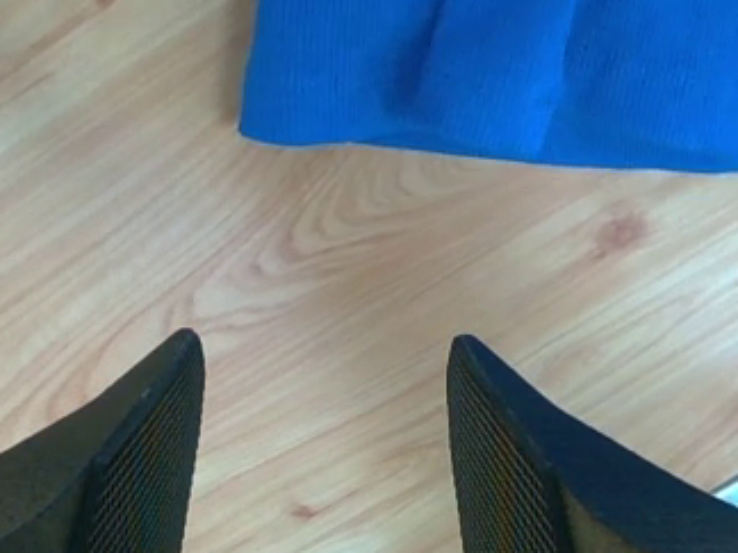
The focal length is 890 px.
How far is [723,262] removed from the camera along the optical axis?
10.93 inches

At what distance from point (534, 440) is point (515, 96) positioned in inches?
4.75

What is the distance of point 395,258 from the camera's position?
0.25 m

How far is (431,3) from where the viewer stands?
8.14 inches

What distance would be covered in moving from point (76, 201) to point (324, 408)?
9.7 centimetres

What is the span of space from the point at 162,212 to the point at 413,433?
0.11m

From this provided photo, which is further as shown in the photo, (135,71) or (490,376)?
(135,71)

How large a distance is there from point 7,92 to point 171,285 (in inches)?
2.60

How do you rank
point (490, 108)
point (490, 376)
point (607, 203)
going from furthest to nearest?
point (607, 203)
point (490, 108)
point (490, 376)

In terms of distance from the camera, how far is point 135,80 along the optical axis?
21.4 centimetres

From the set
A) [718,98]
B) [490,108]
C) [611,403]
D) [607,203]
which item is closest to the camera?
[490,108]

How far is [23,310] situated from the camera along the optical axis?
9.24 inches

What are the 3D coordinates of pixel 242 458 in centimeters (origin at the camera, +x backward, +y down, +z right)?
(-27.2, 5.5, -3.9)

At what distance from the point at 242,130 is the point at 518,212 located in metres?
0.09

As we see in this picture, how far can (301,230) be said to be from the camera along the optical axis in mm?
242

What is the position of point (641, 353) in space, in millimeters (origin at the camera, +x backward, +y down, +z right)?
(-287, 24, 86)

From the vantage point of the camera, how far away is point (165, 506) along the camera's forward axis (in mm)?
115

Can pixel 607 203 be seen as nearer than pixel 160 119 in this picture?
No

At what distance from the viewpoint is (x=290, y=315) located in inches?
9.96

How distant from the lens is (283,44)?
0.665 feet

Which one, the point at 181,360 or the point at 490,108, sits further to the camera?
the point at 490,108

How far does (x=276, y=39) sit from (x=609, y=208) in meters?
0.11

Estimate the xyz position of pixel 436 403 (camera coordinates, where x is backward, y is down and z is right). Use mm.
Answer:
(-278, 39, 20)
